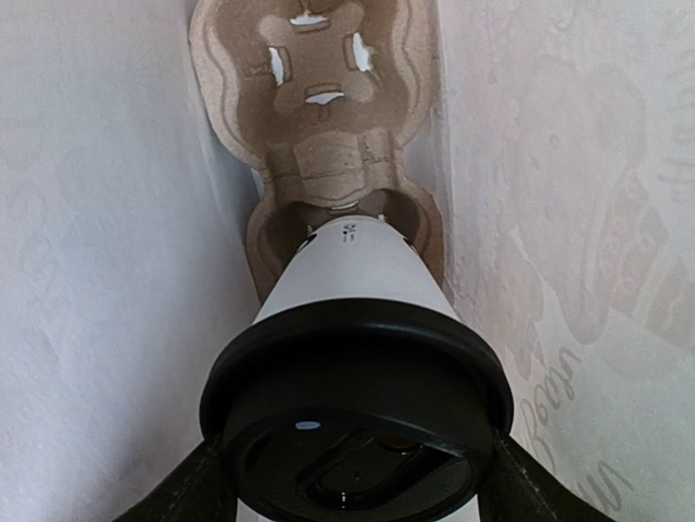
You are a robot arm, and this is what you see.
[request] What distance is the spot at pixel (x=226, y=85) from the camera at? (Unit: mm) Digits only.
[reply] 148
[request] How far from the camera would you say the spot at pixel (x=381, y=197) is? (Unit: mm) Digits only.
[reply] 185
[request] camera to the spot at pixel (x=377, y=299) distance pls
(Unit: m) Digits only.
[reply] 0.080
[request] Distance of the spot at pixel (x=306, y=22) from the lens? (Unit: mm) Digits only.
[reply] 144
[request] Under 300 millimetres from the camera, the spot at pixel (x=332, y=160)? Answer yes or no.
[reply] yes
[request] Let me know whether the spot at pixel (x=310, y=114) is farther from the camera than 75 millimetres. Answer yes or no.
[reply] yes
